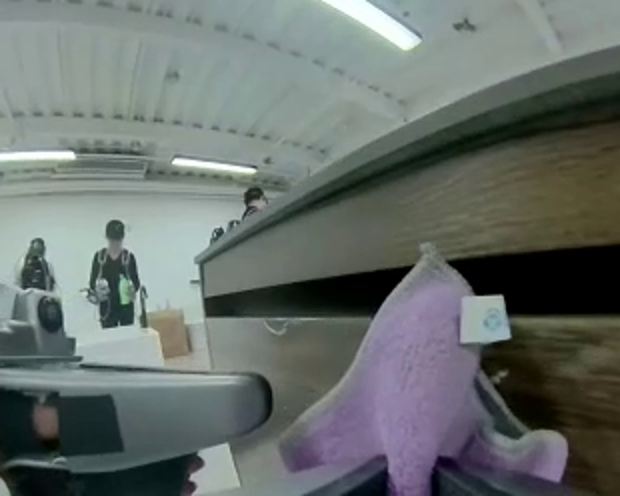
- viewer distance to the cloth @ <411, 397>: 9cm
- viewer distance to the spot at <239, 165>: 457cm
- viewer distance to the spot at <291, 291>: 26cm
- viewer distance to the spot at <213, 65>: 296cm
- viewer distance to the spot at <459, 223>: 12cm
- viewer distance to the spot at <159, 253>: 498cm
